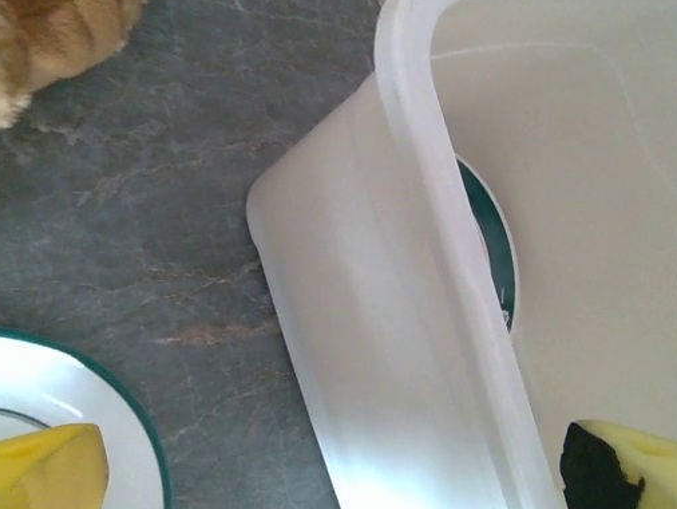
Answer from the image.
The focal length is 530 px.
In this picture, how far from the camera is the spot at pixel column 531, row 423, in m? 0.159 m
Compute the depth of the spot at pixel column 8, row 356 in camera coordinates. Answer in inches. 8.9 in
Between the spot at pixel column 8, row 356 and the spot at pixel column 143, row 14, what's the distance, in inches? 7.8 in
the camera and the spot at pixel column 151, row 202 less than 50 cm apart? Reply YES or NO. YES
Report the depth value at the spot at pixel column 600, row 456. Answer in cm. 8.2 cm
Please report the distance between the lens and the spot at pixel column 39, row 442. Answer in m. 0.080 m
